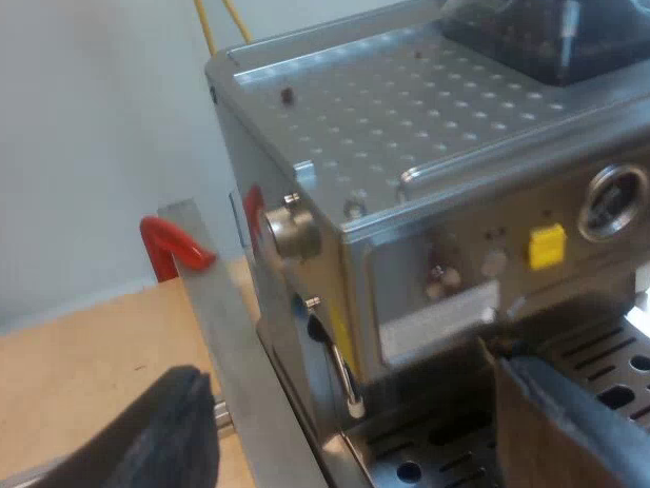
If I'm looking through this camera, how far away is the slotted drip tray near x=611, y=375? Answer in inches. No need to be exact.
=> 21 inches
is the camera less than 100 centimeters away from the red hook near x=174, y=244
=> yes
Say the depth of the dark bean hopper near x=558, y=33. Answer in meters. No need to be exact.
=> 0.36 meters
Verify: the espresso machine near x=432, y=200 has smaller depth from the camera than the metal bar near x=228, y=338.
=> yes
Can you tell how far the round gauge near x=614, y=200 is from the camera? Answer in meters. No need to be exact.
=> 0.33 meters
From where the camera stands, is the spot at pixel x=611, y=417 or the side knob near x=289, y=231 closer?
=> the spot at pixel x=611, y=417
